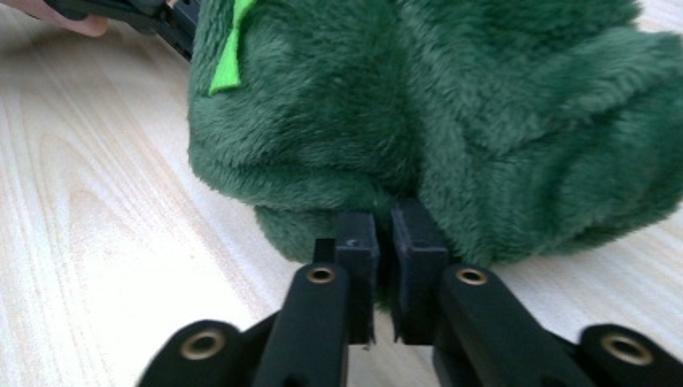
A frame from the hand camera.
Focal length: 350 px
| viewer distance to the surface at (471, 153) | 3.8 in |
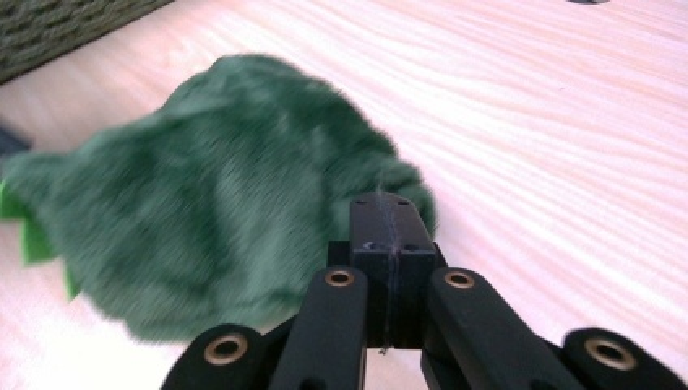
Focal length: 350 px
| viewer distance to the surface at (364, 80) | 9.8 in |
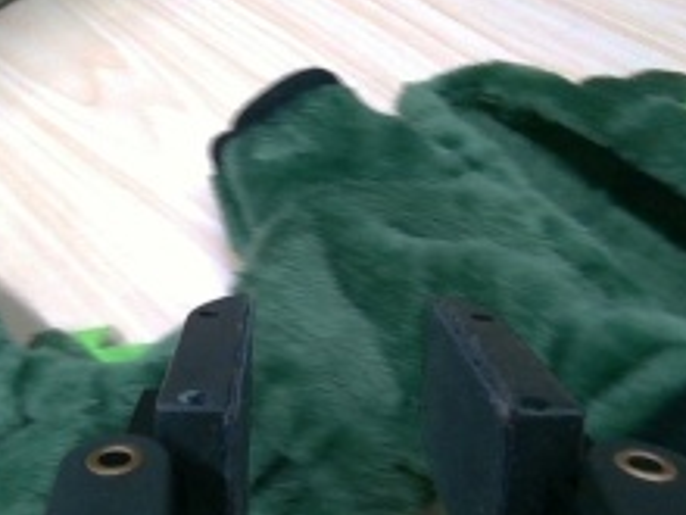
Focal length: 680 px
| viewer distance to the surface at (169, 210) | 9.1 in |
